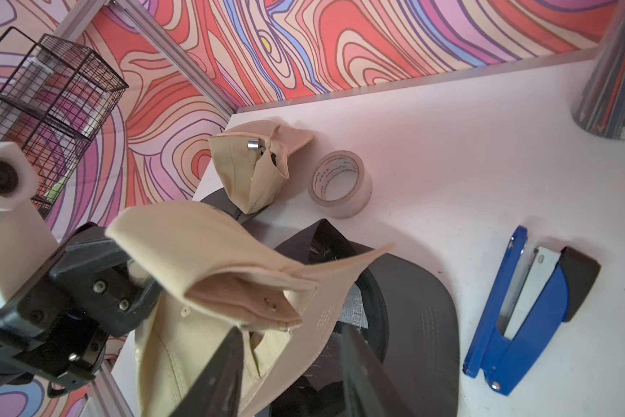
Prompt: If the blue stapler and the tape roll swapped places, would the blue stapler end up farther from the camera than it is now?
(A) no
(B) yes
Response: (B)

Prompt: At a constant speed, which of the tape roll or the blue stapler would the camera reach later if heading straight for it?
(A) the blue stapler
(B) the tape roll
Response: (B)

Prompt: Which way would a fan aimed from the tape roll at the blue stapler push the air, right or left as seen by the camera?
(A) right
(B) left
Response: (A)

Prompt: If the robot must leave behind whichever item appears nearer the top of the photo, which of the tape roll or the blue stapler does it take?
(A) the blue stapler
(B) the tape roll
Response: (A)

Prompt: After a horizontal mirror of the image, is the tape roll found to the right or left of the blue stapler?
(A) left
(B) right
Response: (B)

